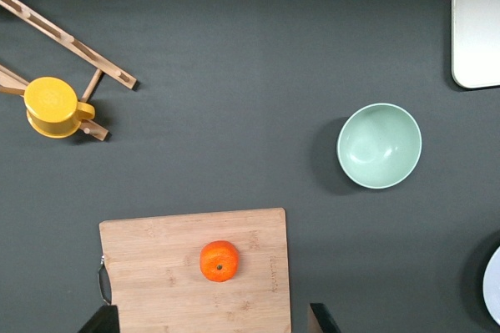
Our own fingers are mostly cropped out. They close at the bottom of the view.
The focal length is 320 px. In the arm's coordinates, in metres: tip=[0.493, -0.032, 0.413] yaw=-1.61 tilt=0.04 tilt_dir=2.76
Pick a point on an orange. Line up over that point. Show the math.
Orange: pixel (219, 257)
Going straight down, the gripper lands at: (232, 209)
Offset right in the image ~ -0.021 m
Offset up in the image ~ -0.070 m
Image right, in the arm's axes = (cos(yaw), sin(yaw)) = (cos(-1.61), sin(-1.61)) = (-0.039, -0.999)
Image up, in the arm's axes = (-sin(yaw), cos(yaw)) = (0.999, -0.039)
Move = offset right * image right + offset up * image up = -0.021 * (-0.039, -0.999) + (-0.070) * (0.999, -0.039) = (-0.069, 0.024) m
Goal = tip + move = (0.493, -0.032) + (-0.069, 0.024) = (0.424, -0.008) m
Distance to move = sqrt((-0.069)**2 + 0.024**2) = 0.073 m
Lined up already (within 0.02 m)? 0.073 >= 0.02, so no
